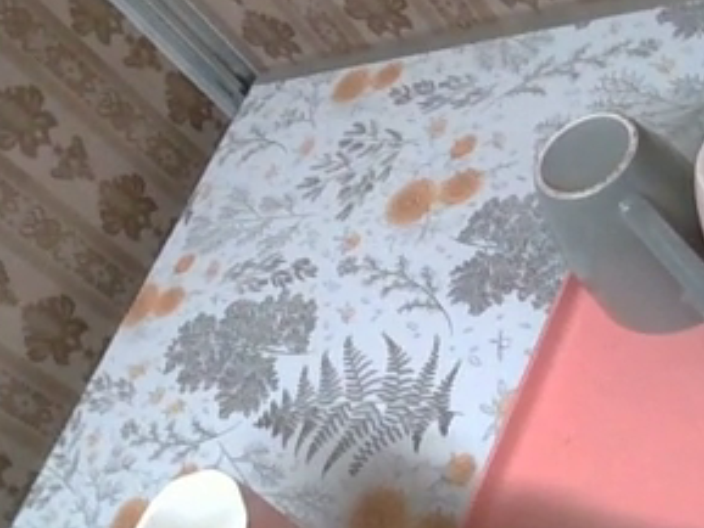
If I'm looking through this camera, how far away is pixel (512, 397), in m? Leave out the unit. 0.525
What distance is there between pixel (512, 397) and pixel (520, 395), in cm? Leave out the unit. 0.4
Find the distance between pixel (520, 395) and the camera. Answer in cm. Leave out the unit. 52.5
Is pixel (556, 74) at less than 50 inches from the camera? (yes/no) Yes
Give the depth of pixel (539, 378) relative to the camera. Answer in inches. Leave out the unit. 20.9
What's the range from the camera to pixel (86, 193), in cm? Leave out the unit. 88.9
